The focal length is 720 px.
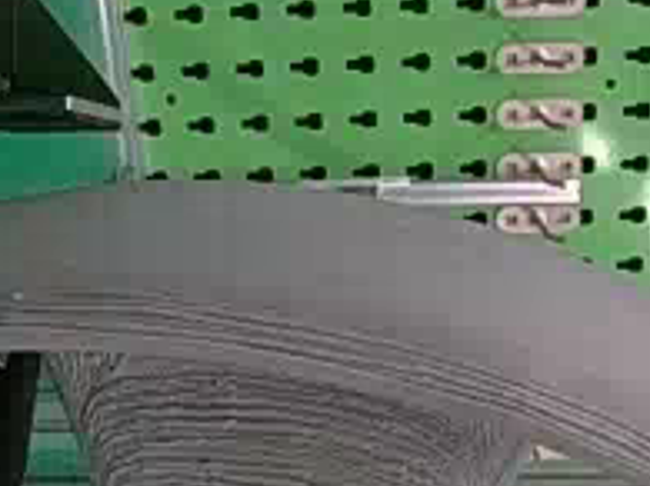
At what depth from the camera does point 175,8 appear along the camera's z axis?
0.639 m

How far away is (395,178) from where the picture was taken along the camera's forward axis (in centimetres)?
66.0

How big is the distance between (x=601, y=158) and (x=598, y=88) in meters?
0.065

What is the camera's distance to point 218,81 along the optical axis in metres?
0.656

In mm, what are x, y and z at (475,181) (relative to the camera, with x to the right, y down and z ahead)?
(139, -57, 648)

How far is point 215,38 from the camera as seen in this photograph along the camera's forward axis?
64.4cm

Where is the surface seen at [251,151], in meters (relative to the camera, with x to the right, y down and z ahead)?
(-0.066, -0.086, 0.674)

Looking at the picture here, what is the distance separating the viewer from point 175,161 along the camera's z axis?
0.686 m

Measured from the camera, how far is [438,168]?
657 mm

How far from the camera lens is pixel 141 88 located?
0.666 meters

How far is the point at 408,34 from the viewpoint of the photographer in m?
0.622

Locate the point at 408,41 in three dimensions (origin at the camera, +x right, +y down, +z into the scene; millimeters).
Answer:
(75, -179, 624)

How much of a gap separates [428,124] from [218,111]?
7.56 inches

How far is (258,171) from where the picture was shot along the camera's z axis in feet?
2.231
